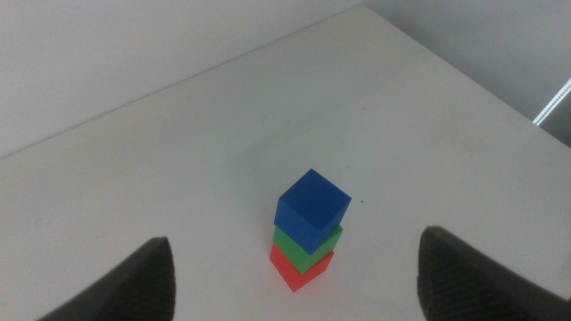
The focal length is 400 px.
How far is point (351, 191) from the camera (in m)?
0.570
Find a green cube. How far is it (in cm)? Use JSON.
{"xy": [302, 259], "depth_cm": 40.4}
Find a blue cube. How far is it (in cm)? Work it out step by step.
Position in the image: (314, 201)
Endpoints: (288, 235), (332, 183)
Size in pixels = sqrt((332 - 288)^2 + (235 - 183)^2) = 68 px
True size ≈ 6.7 cm
Depth = focal length * true size / size in pixels = 400 * 6.7 / 68 = 39.4 cm
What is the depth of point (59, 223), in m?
0.498
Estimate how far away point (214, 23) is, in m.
0.601
